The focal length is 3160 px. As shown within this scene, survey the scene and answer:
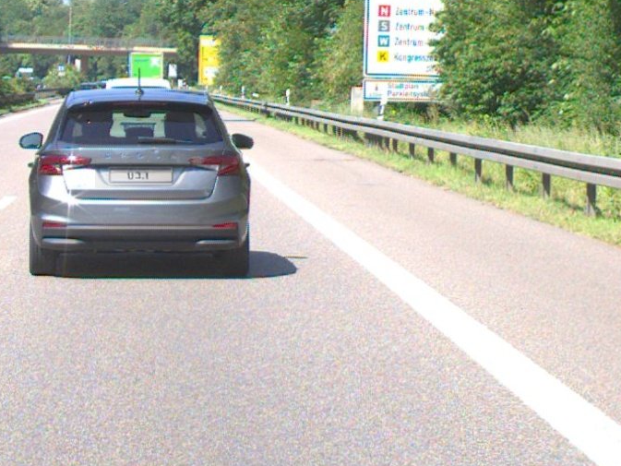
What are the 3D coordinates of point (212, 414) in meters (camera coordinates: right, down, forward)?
(-0.45, 0.84, 14.66)

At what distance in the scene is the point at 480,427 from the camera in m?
14.3

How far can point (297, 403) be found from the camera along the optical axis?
15257 mm

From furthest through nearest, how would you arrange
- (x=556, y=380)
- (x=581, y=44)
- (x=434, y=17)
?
(x=434, y=17) → (x=581, y=44) → (x=556, y=380)

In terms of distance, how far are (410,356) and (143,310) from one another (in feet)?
12.0

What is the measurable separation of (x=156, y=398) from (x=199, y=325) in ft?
14.9

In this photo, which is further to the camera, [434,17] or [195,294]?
[434,17]

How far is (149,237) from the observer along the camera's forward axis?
2273cm

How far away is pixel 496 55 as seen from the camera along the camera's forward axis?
2449 inches

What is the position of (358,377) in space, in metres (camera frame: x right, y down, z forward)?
(0.25, 0.75, 16.58)

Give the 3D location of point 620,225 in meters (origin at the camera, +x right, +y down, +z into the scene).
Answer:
(3.25, -0.08, 33.32)

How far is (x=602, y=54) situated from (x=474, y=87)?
1332cm

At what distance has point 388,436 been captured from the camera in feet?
45.9

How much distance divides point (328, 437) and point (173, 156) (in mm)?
9124

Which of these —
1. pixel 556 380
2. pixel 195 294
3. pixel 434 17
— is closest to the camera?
pixel 556 380

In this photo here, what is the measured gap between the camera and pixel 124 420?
14455mm

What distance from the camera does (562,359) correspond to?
58.7ft

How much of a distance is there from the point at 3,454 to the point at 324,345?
5900 mm

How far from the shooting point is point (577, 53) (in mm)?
58485

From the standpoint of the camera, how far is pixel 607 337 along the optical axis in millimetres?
19315

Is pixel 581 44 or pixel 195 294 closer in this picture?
pixel 195 294

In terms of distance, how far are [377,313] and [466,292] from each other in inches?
90.7

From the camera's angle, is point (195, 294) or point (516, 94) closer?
point (195, 294)
